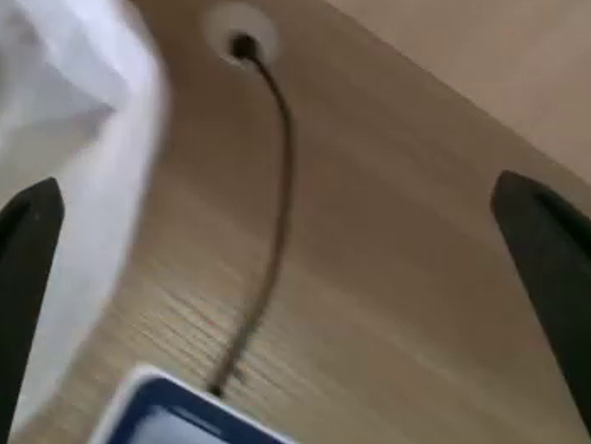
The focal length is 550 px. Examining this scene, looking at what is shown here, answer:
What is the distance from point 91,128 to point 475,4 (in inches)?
11.08

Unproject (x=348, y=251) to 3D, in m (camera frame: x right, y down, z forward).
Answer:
(0.033, 0.019, 0.372)

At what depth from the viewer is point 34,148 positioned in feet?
0.984

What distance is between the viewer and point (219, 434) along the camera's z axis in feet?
0.761

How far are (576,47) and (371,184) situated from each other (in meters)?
0.167

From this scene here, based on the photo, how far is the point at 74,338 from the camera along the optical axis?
0.819 feet

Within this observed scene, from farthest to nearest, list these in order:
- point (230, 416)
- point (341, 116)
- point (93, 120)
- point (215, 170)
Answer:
point (341, 116) → point (215, 170) → point (93, 120) → point (230, 416)

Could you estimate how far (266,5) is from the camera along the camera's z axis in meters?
0.427

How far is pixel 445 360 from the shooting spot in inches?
14.56

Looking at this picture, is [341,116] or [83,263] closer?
[83,263]

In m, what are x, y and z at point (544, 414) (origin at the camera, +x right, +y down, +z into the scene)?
(0.163, 0.128, 0.386)

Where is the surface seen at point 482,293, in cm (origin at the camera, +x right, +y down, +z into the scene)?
(12.8, 5.0, 40.2)

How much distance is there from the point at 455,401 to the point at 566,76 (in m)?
0.245

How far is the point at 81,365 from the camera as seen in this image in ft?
0.909

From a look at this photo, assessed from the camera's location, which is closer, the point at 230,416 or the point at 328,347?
the point at 230,416

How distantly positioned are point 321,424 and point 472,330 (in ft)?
0.428

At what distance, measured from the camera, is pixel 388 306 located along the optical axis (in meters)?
0.368

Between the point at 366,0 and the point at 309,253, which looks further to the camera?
the point at 366,0

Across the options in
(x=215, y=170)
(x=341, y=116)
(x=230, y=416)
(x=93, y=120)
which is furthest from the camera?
(x=341, y=116)

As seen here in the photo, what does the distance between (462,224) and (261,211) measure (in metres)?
0.158

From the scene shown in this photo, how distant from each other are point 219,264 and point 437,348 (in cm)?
15.5

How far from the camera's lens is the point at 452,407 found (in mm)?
359

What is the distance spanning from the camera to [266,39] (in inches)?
16.27
